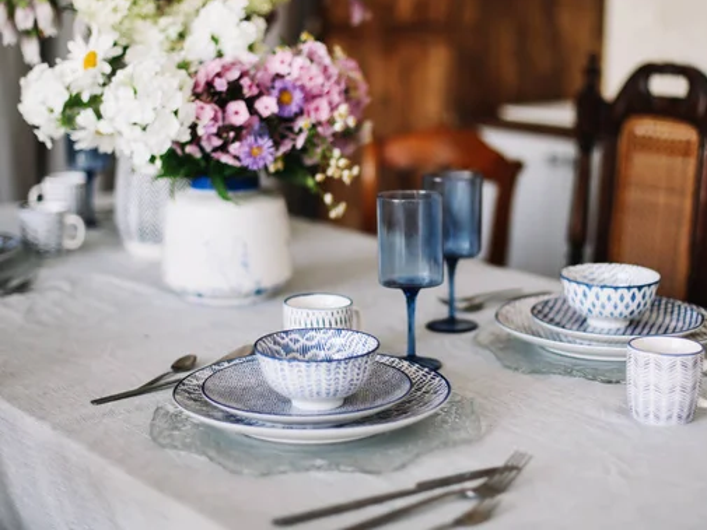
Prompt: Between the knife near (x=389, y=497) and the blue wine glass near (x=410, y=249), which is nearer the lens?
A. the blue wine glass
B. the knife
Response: B

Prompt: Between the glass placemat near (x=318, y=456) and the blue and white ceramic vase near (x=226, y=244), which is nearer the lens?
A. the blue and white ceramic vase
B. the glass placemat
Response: B

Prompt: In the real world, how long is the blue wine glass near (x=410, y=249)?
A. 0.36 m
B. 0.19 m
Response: B

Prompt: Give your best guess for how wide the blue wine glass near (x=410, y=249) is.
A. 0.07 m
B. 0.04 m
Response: A

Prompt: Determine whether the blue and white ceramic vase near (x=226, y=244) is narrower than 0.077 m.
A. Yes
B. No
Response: B

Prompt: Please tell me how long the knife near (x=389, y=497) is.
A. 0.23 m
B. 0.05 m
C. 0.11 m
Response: A

